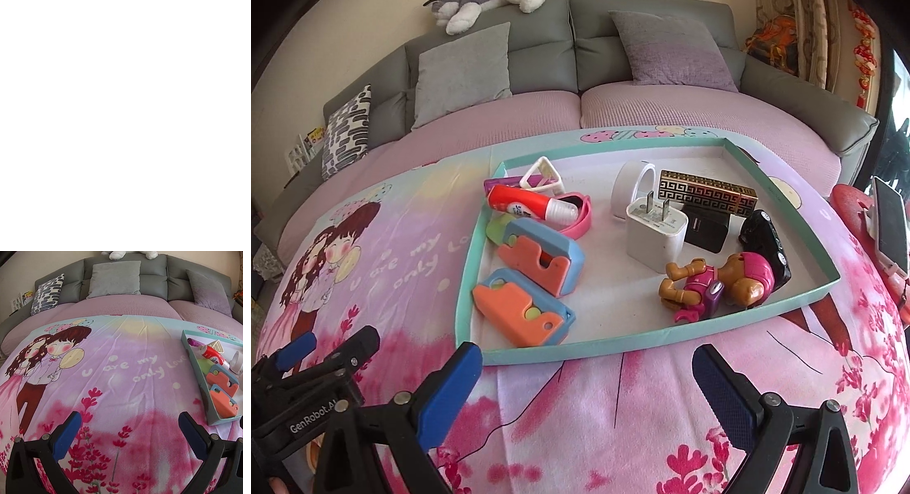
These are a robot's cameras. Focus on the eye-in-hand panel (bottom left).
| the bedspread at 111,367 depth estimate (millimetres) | 219 |
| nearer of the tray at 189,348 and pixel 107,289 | tray at 189,348 |
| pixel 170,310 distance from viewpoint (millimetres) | 478 |
